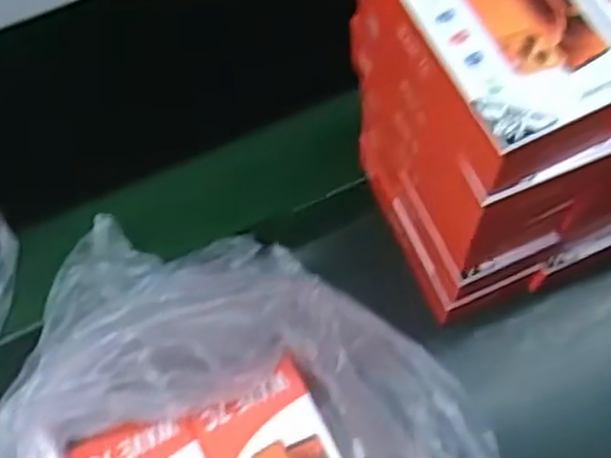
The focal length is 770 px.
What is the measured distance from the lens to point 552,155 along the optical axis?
0.420 metres

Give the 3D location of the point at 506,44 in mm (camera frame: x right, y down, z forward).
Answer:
(108, -100, 403)

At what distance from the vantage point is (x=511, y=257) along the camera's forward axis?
1.945ft

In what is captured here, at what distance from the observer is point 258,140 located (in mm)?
835

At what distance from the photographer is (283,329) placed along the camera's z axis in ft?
1.923

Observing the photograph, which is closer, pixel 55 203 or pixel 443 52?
pixel 443 52

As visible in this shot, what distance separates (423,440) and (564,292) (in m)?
0.227

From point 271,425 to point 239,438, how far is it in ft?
0.085

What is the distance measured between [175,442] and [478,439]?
23.6 centimetres

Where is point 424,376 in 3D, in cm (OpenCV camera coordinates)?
(9.8, 12.1, 62.7)

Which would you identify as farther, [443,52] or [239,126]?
[239,126]

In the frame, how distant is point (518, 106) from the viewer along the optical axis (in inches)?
15.32

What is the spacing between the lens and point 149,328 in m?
0.573

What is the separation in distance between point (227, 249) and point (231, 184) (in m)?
0.153

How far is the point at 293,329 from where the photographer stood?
23.09 inches

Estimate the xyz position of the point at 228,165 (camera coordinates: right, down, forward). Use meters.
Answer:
(-0.082, -0.070, 0.843)

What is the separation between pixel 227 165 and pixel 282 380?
0.299m

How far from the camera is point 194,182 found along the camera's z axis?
847 mm

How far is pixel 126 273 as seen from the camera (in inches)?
27.23

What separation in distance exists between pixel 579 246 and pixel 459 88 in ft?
1.028
